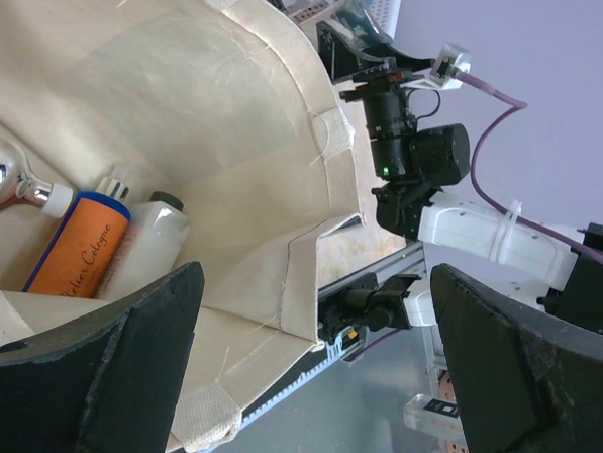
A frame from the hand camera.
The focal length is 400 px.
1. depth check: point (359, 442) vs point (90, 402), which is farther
point (359, 442)
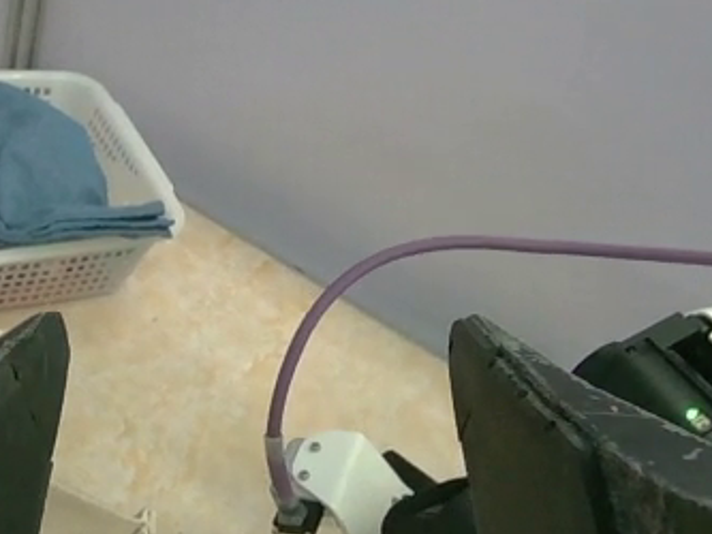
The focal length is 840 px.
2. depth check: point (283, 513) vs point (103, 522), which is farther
point (283, 513)
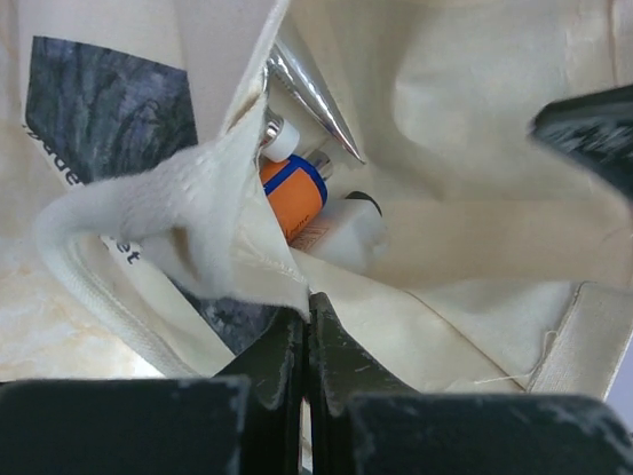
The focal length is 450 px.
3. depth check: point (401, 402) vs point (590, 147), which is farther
point (590, 147)
